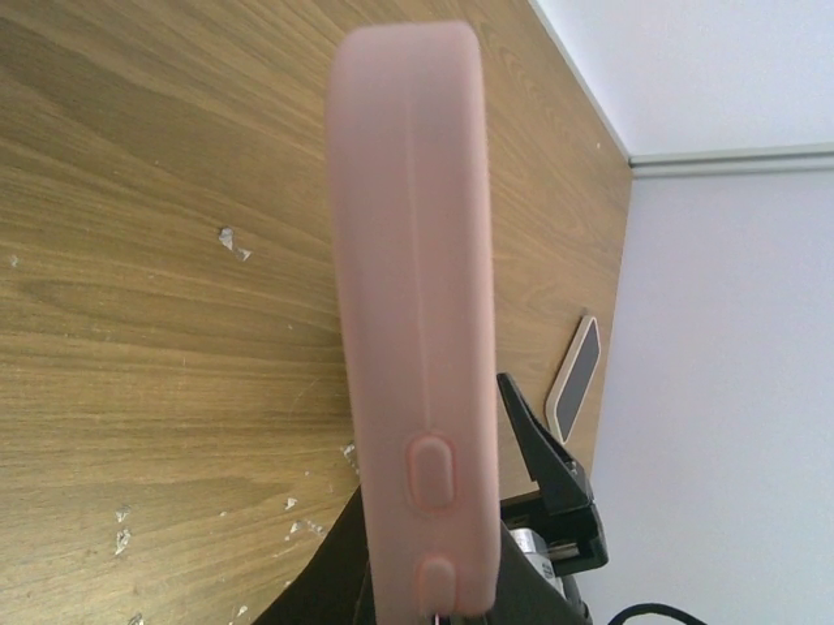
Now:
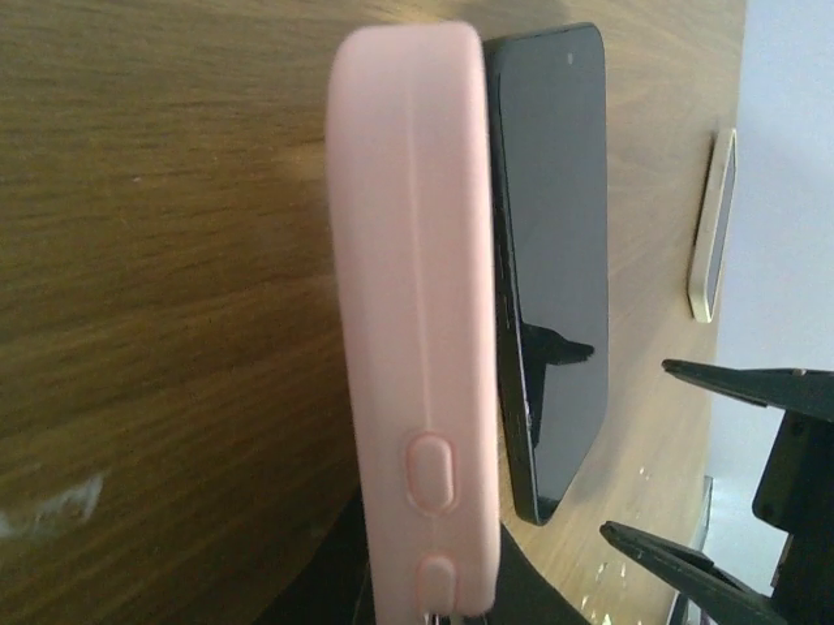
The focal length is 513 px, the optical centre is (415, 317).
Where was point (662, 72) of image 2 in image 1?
[523, 255]
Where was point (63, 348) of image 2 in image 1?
[259, 215]
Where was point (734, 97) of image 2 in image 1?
[607, 304]
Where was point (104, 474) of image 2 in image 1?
[253, 252]
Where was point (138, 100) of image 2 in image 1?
[294, 170]
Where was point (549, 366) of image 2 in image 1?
hidden
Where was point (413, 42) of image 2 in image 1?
moved
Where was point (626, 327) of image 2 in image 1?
hidden
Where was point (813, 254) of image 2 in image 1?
[663, 434]
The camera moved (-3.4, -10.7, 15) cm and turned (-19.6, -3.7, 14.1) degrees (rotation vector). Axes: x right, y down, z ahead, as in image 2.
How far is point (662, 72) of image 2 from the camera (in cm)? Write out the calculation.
Match in image 1: (523, 255)
Lens distortion: small
Without the rotation = (523, 255) rotated by (19.6, 3.7, -14.1) degrees = (529, 27)
Shift in x = 529 - 662 = -133 px
Pixels from centre = 529 - 415 = 114 px
Depth = (focal length × move right - pixels from centre × move ahead) / shift = (513 × (-3.4) - 114 × 15) / (-133) = (-1744.2 - 1710) / (-133) = -3454.2 / (-133) = 26.0 cm
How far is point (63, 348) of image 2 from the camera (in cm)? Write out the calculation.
Match in image 1: (259, 215)
Lens distortion: small
Without the rotation = (259, 215) rotated by (19.6, 3.7, -14.1) degrees = (233, 62)
Shift in y = 62 - 348 = -286 px
Pixels from centre = 62 - 317 = -255 px
Depth = (focal length × move down - pixels from centre × move ahead) / shift = (513 × (-10.7) - (-255) × 15) / (-286) = (-5489.1 - (-3825)) / (-286) = -1664.1 / (-286) = 5.8 cm
